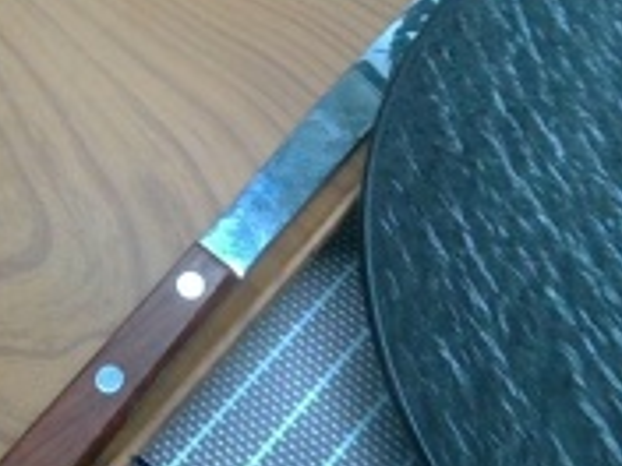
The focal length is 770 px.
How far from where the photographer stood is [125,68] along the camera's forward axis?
20.8cm

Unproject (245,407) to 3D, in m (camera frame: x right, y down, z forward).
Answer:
(-0.015, 0.039, 0.171)

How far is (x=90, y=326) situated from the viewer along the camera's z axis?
177 mm

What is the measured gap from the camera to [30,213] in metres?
0.189

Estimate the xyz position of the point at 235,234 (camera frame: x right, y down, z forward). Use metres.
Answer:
(-0.018, 0.000, 0.182)

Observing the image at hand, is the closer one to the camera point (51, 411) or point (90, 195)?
point (51, 411)

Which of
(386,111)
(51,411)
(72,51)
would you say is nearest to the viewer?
(51,411)

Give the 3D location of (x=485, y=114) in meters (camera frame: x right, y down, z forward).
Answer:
(0.040, -0.027, 0.184)

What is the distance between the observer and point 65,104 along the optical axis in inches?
7.98

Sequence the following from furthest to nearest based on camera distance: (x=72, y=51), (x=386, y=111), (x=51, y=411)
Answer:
1. (x=72, y=51)
2. (x=386, y=111)
3. (x=51, y=411)

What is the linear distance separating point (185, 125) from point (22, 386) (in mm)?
78

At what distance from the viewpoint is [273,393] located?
17.3cm

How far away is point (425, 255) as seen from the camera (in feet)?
0.546

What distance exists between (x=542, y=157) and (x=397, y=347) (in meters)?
0.059

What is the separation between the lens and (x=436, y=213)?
171 mm

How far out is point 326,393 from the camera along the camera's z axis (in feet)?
0.569

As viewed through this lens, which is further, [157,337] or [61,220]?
[61,220]

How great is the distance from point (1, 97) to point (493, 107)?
0.419ft

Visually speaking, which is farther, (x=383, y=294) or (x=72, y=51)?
(x=72, y=51)

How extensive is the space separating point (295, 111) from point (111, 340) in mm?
78

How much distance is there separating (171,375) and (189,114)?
2.83 inches

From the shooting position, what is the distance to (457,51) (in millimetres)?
188
